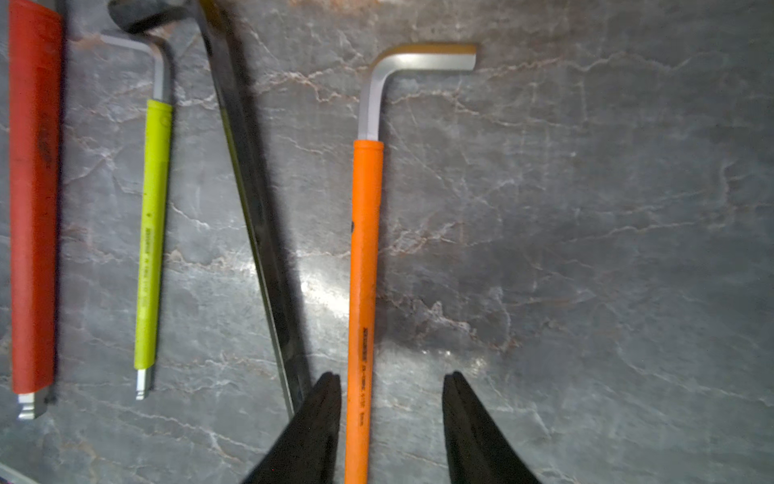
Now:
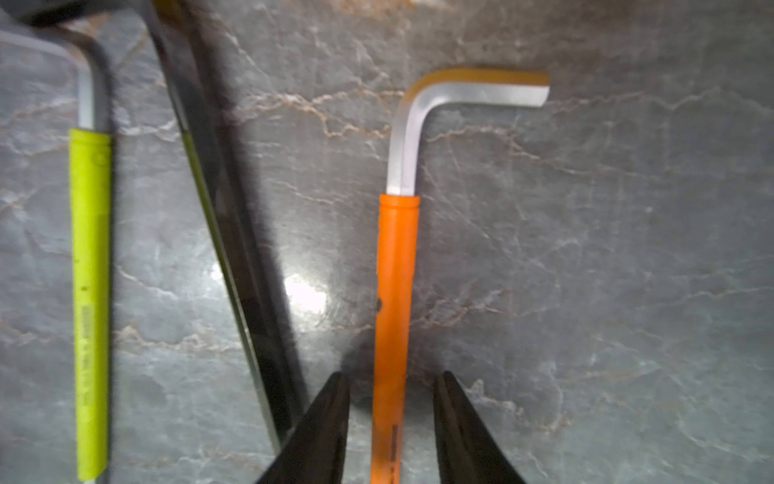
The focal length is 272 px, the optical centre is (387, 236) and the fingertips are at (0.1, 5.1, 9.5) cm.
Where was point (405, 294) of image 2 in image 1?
[373, 219]
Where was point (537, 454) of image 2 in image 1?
[491, 374]
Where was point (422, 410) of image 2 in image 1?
[392, 327]
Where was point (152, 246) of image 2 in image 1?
[194, 187]
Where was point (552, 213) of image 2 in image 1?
[491, 158]
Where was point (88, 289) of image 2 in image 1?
[151, 217]
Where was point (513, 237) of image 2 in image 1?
[461, 178]
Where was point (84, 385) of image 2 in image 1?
[143, 290]
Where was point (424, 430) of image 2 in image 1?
[394, 346]
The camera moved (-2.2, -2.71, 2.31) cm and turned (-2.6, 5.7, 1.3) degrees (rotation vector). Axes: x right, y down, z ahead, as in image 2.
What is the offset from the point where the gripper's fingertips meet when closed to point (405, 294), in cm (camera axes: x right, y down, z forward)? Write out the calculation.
Same point in image 1: (373, 219)
Lens distortion: small
Corrected for the turn = (373, 219) rotated by (2.6, -5.7, -1.3) degrees = (345, 207)
Disparity in y = 207 - 294 = -87 px
Pixels from centre = 207 - 236 = -29 px
Depth = (focal length · move down - pixels from centre · move ahead) / disparity = (272 · (-2.71) - (-29) · 2.31) / (-87) = (-737.12 - (-66.99)) / (-87) = -670.13 / (-87) = 7.7 cm
Right of the camera = (x - centre x) · depth / focal length = (405 - 387) · 7.7 / 272 = 0.5 cm
Down from the camera = (y - centre y) · depth / focal length = (294 - 236) · 7.7 / 272 = 1.6 cm
Offset = (right, down, depth) - fingertips = (0.5, 1.6, 7.7) - (0.1, 5.1, 9.5) = (0.4, -3.5, -1.8) cm
Between the fingers? no
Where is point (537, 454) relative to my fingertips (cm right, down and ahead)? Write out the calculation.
Same point in image 1: (491, 374)
Lens distortion: small
Corrected for the turn = (491, 374) rotated by (2.6, -5.7, -1.3) degrees = (462, 353)
Disparity in y = 353 - 454 = -101 px
Pixels from centre = 353 - 236 = 117 px
Depth = (focal length · move down - pixels from centre · move ahead) / disparity = (272 · (-2.71) - 117 · 2.31) / (-101) = (-737.12 - 270.27) / (-101) = -1007.39 / (-101) = 10.0 cm
Right of the camera ≈ 5.5 cm
Down from the camera ≈ 7.5 cm
Offset = (right, down, depth) - fingertips = (5.5, 7.5, 10.0) - (0.1, 5.1, 9.5) = (5.4, 2.4, 0.5) cm
Between the fingers? no
